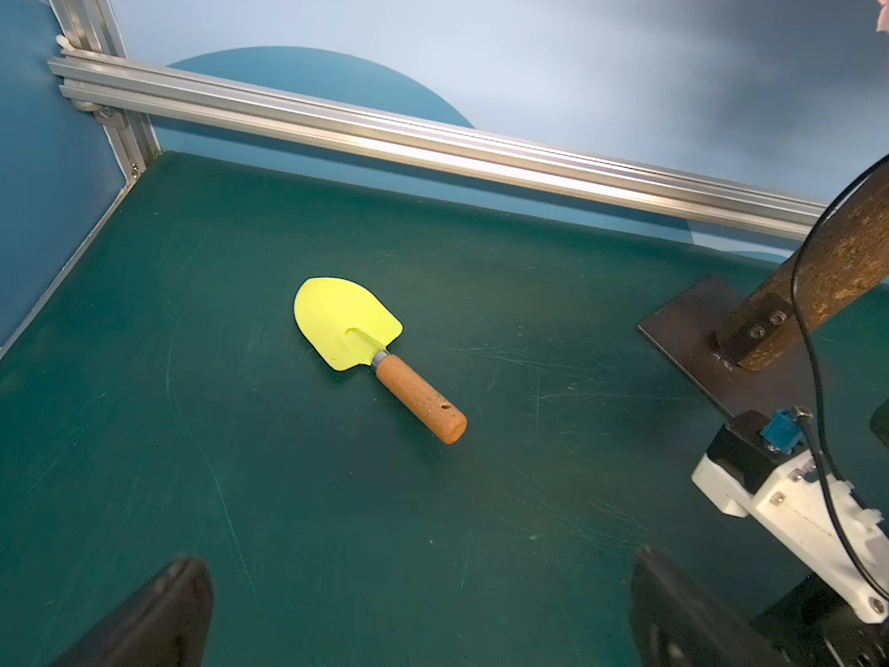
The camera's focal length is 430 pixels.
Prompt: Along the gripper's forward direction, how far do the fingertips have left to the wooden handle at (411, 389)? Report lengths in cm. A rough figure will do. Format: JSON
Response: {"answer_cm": 19}

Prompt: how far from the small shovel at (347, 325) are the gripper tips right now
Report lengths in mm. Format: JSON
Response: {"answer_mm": 274}

